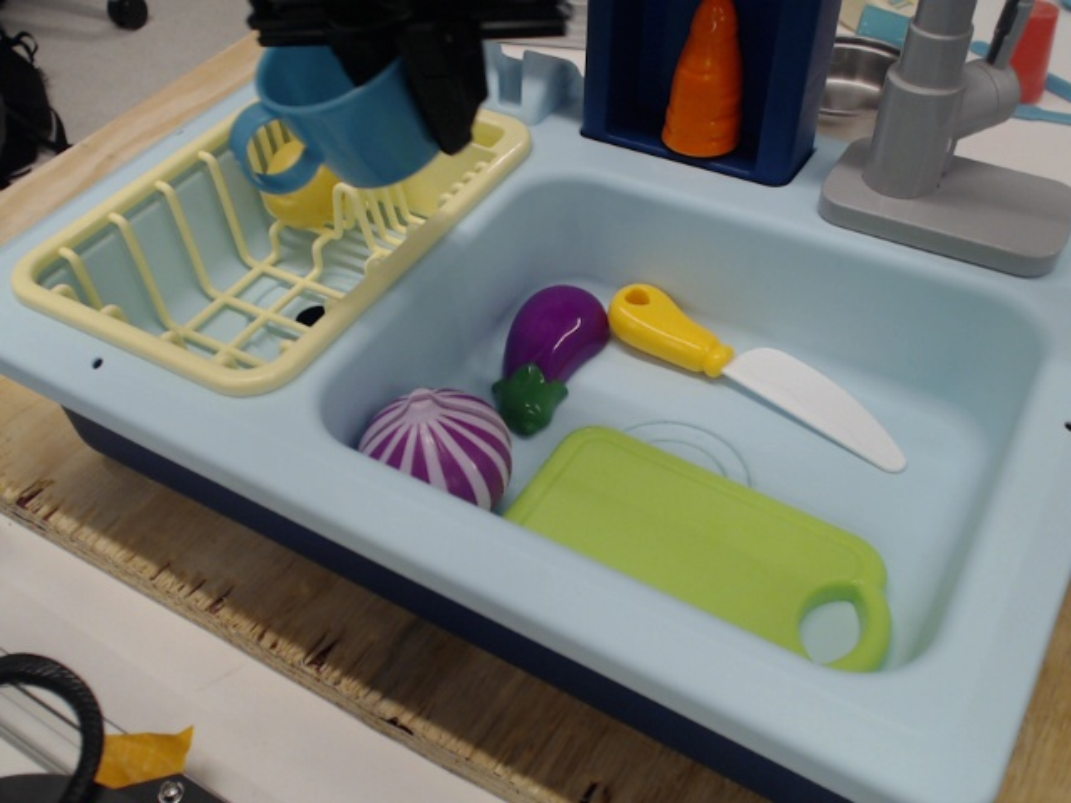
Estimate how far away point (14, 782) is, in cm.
27.1
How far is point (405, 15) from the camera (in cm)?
29.9
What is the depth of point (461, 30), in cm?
29.8
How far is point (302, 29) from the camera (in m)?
0.315
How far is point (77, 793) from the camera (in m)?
0.268
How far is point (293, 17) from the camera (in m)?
0.313
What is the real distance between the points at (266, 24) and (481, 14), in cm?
7.3
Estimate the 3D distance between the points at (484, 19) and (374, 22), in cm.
3.6
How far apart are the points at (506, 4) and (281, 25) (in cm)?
7.5
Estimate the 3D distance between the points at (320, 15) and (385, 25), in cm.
2.2
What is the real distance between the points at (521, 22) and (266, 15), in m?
0.085
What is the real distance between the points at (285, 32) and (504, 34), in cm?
7.4
